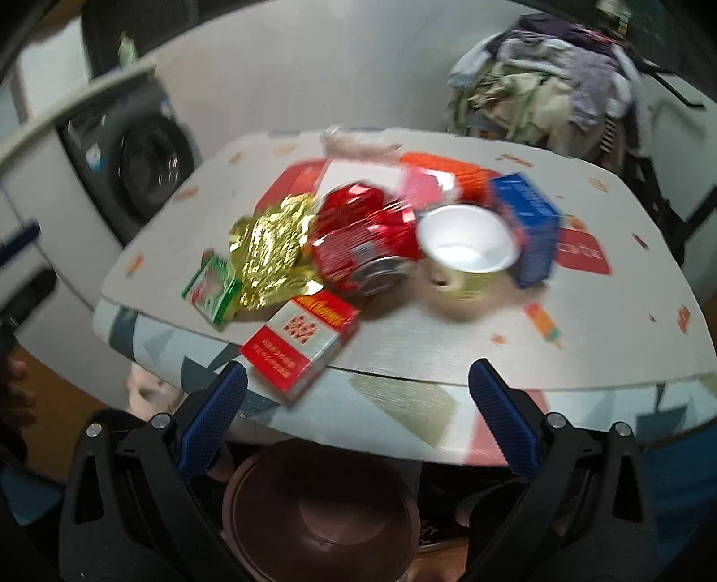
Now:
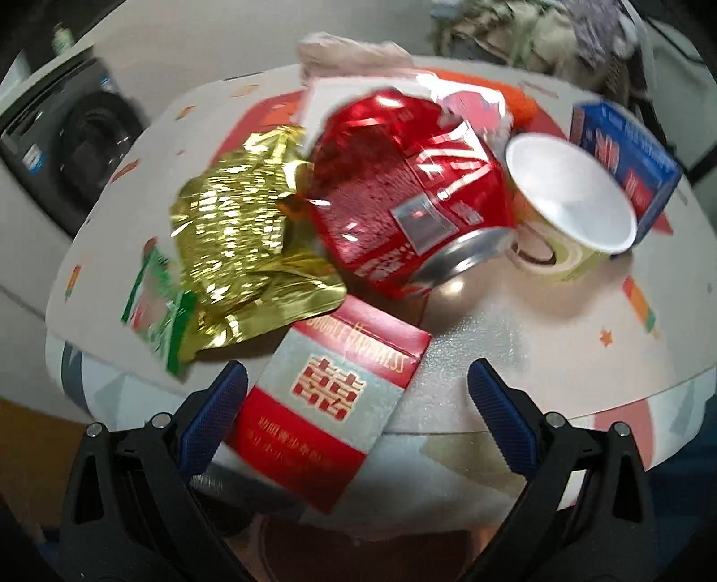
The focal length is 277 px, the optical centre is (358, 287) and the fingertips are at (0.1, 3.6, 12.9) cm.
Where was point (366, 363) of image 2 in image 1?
[321, 319]
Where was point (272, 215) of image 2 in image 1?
[292, 245]
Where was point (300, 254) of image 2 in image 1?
[304, 266]
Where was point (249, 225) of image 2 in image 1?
[278, 249]
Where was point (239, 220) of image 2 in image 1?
[273, 246]
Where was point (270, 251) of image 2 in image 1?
[288, 263]
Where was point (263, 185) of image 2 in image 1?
[289, 227]
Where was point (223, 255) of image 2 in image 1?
[261, 263]
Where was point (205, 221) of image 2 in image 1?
[253, 244]
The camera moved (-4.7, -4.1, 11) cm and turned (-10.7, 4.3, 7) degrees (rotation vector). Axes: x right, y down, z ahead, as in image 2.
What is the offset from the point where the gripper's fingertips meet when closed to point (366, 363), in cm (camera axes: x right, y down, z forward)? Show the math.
Match in image 1: (321, 319)
Lens distortion: small
With the camera's turn undone = (321, 319) rotated by (10.7, -4.3, -7) degrees = (301, 273)
Parallax in y = 273 − 363 = -90 px
Pixels from centre = 273 − 287 = -14 px
Depth = (focal length × move down − pixels from centre × move ahead) ÷ parallax = (277 × (-4.1) − (-14) × 11) ÷ (-90) = (-1135.7 − (-154)) ÷ (-90) = -981.7 ÷ (-90) = 10.9 cm
Right of the camera = (x − centre x) × depth ÷ focal length = (366 − 358) × 10.9 ÷ 277 = 0.3 cm
Down from the camera = (y − centre y) × depth ÷ focal length = (363 − 287) × 10.9 ÷ 277 = 3.0 cm
Offset = (right, down, depth) − fingertips = (0.3, 3.0, 10.9) − (0.1, 3.6, 12.9) = (0.2, -0.6, -2.0) cm
Between the fingers? maybe
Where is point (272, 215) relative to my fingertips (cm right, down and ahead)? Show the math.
Match in image 1: (292, 245)
Lens distortion: too large to triangulate
Depth by eye ≈ 14.0 cm
Right of the camera ≈ -4.6 cm
Down from the camera ≈ -3.8 cm
Offset = (right, down, depth) − fingertips = (-4.6, -3.8, 14.0) − (0.1, 3.6, 12.9) = (-4.7, -7.4, 1.1) cm
Between the fingers? no
